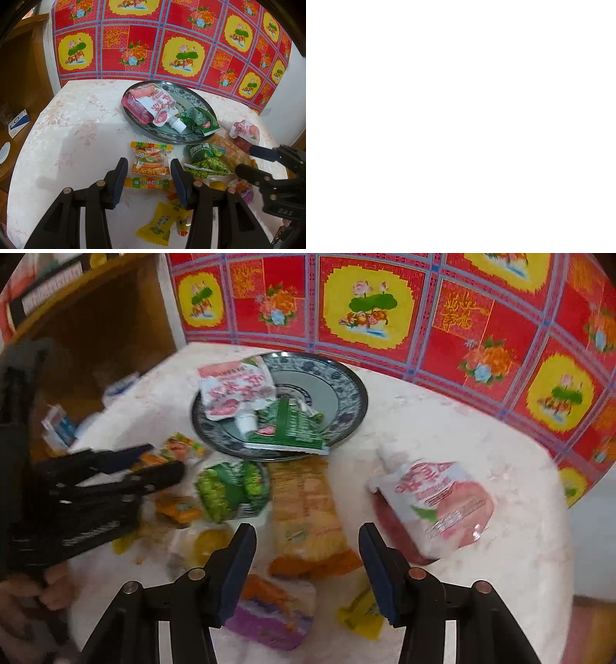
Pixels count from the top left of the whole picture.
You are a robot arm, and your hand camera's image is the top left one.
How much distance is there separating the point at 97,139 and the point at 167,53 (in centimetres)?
25.7

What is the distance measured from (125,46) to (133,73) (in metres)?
0.08

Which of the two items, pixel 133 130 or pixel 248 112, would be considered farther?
pixel 248 112

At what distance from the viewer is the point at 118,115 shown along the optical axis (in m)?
0.19

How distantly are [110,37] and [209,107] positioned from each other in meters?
0.28

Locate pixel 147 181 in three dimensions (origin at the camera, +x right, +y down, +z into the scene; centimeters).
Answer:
(-0.1, 4.7, 10.2)

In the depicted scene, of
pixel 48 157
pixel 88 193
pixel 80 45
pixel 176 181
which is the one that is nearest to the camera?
pixel 88 193

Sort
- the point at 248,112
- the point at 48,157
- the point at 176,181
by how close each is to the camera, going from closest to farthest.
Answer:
1. the point at 176,181
2. the point at 48,157
3. the point at 248,112

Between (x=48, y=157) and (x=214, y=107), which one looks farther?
(x=214, y=107)

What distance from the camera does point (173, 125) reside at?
0.550 feet

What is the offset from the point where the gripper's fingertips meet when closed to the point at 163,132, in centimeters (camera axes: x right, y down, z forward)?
(2.2, -3.1, 3.6)

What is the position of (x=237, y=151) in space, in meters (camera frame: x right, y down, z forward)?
(0.128, 0.031, 0.132)

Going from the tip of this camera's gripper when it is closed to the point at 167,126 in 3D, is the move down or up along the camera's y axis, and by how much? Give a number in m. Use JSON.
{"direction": "up", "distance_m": 0.040}

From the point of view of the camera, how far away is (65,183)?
0.334 ft

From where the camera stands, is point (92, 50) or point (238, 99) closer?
point (92, 50)

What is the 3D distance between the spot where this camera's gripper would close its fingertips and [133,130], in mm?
56

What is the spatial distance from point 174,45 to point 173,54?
24 mm

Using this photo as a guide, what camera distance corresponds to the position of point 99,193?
67 mm

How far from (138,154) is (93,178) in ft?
0.20

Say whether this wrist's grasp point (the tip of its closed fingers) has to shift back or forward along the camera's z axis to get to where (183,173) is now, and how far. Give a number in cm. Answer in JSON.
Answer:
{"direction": "back", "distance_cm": 3.8}

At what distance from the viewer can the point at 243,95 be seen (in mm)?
330

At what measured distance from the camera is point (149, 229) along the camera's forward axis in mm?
80

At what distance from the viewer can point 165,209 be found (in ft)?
0.31

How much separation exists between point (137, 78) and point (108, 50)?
11.2 cm

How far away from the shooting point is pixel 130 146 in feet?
0.50

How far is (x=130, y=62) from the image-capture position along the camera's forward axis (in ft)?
0.87

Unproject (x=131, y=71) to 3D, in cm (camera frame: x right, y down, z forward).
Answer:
(-4.4, -15.8, 28.4)
